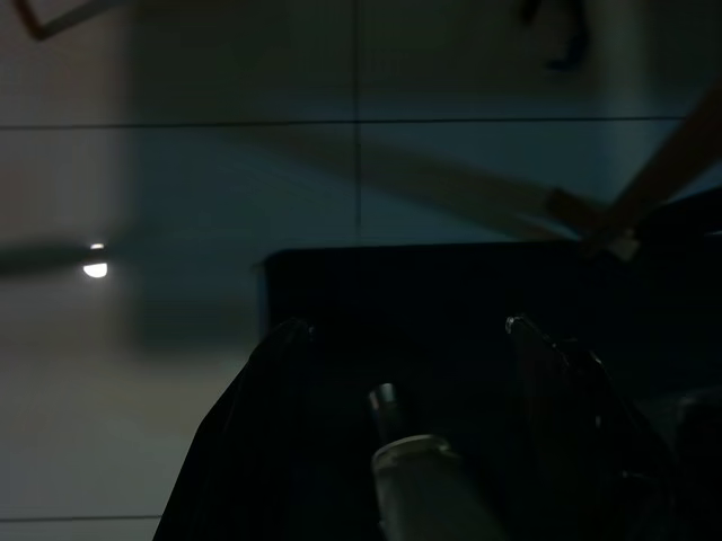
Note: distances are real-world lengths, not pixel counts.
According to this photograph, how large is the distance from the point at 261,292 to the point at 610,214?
18.85 inches

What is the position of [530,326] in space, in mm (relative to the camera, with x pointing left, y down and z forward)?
(-36, 12, 100)

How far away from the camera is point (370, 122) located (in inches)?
27.97

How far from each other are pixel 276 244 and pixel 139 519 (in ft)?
1.313

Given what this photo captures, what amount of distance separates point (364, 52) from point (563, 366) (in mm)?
760

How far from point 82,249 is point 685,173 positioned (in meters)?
0.729

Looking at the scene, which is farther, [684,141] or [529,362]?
[684,141]

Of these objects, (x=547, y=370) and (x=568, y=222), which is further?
(x=568, y=222)

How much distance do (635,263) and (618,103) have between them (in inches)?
10.89

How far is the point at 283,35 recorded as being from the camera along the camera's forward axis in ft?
2.470

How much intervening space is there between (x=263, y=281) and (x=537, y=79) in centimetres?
55.3

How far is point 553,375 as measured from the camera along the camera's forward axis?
0.283 feet

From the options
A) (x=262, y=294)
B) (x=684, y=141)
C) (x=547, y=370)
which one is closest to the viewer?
(x=547, y=370)

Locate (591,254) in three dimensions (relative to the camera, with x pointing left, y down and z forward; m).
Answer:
(-0.332, -0.025, 0.670)

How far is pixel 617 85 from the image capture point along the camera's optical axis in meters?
0.758

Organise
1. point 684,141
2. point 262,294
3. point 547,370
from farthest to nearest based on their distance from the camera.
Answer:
1. point 262,294
2. point 684,141
3. point 547,370

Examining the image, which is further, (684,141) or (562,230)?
(562,230)

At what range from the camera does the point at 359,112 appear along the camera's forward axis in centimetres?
71.6

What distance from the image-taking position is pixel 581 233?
26.71 inches

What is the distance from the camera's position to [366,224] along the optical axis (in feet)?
2.209

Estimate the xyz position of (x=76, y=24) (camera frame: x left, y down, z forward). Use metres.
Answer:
(0.473, -0.403, 0.735)

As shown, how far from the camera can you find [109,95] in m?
0.728

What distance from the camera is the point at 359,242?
66.8 cm
